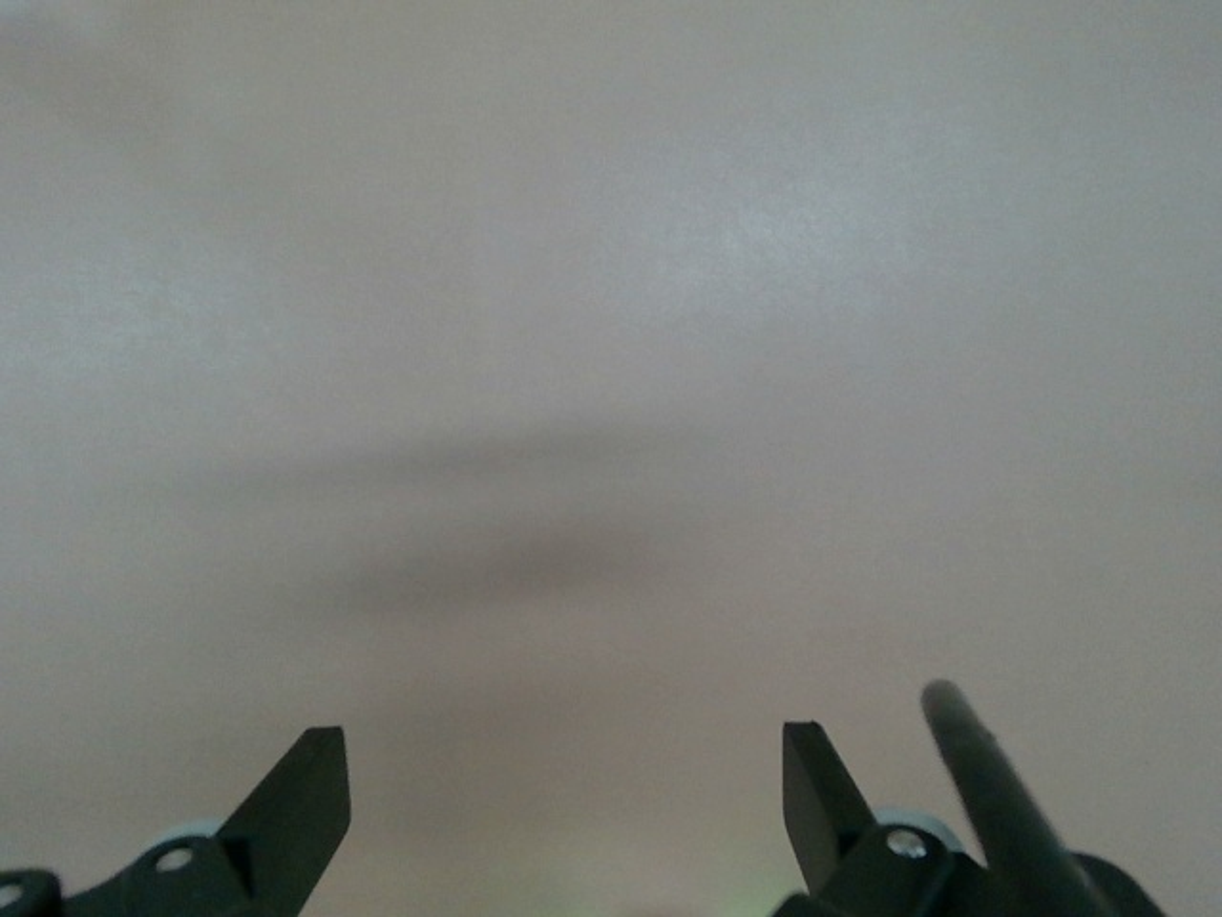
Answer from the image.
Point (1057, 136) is 0.0 cm above the table.
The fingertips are 43.9 cm off the table.
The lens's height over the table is 58.9 cm.
